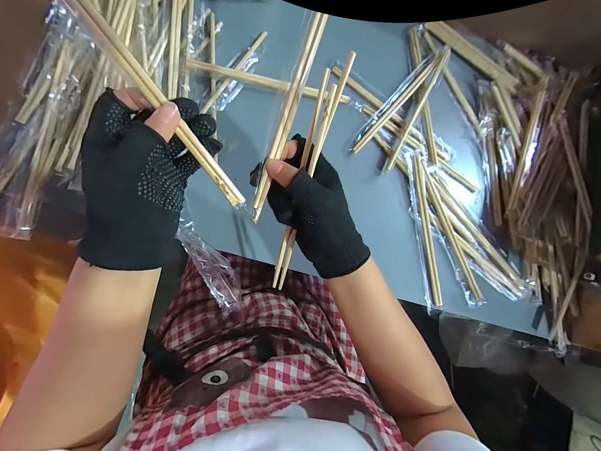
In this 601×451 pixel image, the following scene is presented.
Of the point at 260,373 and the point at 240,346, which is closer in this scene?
the point at 260,373

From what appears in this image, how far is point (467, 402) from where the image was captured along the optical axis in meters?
1.043

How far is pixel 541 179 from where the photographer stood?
427mm

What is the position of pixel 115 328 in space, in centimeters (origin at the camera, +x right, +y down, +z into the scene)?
(-15.9, 8.9, 22.0)

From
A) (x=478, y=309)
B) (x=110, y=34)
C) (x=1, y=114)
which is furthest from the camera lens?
(x=478, y=309)

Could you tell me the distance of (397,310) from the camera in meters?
0.281

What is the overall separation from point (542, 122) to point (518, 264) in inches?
9.52

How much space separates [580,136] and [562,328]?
329mm

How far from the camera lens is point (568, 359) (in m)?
0.718

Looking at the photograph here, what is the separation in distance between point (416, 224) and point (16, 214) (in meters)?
0.535

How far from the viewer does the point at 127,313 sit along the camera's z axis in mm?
222

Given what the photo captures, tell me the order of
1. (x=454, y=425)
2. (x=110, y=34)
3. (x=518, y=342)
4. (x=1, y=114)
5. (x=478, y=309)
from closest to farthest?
1. (x=110, y=34)
2. (x=454, y=425)
3. (x=1, y=114)
4. (x=478, y=309)
5. (x=518, y=342)

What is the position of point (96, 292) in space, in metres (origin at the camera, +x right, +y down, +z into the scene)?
(-0.156, 0.051, 0.196)

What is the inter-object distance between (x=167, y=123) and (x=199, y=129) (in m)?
0.024

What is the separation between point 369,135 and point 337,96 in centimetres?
20.5

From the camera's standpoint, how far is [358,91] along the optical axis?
42.4cm

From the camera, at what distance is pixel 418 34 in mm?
444

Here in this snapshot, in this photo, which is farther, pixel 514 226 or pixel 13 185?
pixel 514 226

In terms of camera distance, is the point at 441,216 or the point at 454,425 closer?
the point at 454,425

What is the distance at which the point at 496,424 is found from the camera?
0.933 meters

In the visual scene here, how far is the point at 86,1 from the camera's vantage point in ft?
0.585

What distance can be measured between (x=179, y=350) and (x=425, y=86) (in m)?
0.586

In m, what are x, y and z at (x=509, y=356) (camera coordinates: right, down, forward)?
(0.607, 0.379, 0.743)
